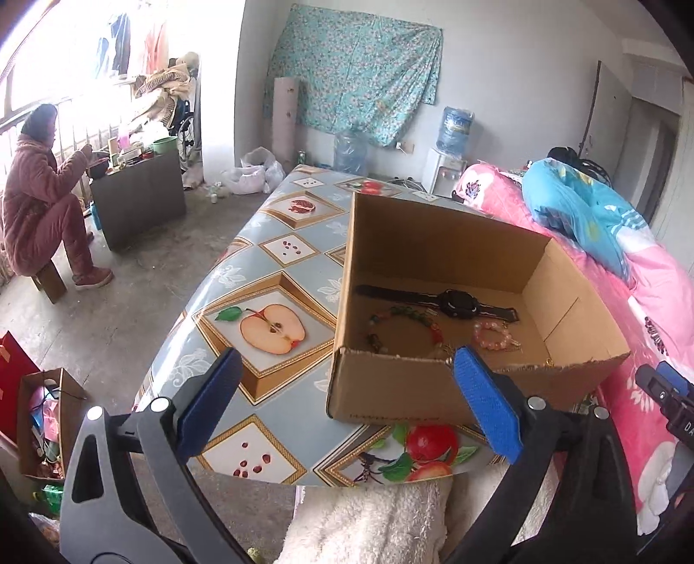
Please estimate how far the black wristwatch at (456, 303) lies from the open brown cardboard box at (434, 391). No need to be exact. -> The distance is about 185 millimetres.
Please estimate how far the blue-grey fruit-print oilcloth at (269, 330) lies from the surface at (479, 122). No need to be exact. -> The distance is about 2357 millimetres.
Please estimate how far the surface at (354, 391) lies from the surface at (448, 423). No need to be exact. -> The distance is about 115 millimetres.
Please estimate how far the surface at (310, 423) lies from the surface at (311, 140). No need to be exact. -> The distance is about 2273 millimetres.
Please estimate how far the surface at (314, 61) lies from the surface at (518, 459). No need to be exact. -> The distance is about 2362 millimetres.
